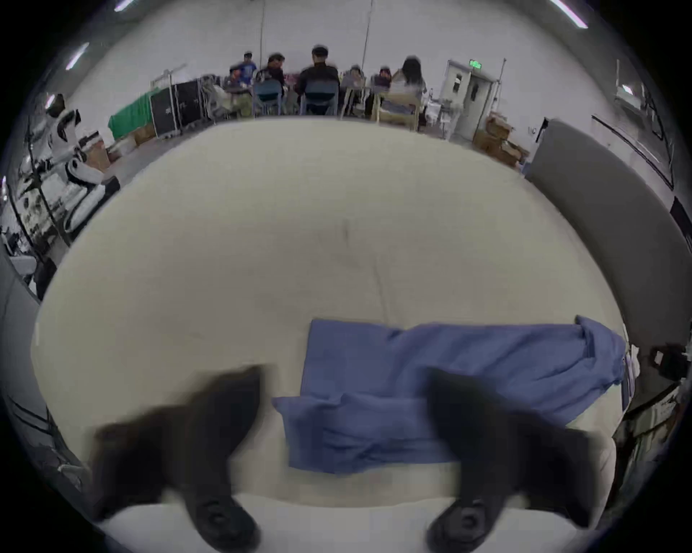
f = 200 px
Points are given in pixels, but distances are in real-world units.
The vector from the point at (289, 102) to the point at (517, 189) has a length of 3529mm.
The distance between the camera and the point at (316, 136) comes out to 594mm.
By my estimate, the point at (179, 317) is 175mm from the camera.
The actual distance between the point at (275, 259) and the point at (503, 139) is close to 6489mm.
